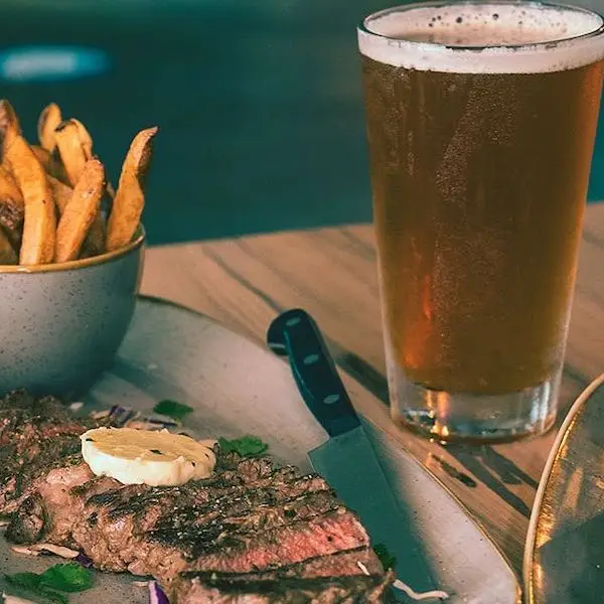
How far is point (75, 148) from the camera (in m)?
0.86
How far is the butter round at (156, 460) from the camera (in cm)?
72.9
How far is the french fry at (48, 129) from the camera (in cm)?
89.0
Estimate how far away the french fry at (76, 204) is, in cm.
81.5
